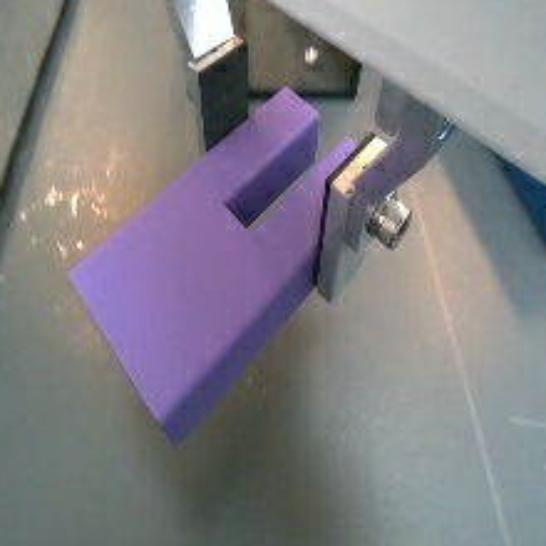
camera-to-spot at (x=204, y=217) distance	14 cm
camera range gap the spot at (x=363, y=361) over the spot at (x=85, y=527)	4 cm
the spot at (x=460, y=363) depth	20 cm
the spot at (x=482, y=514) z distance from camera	16 cm
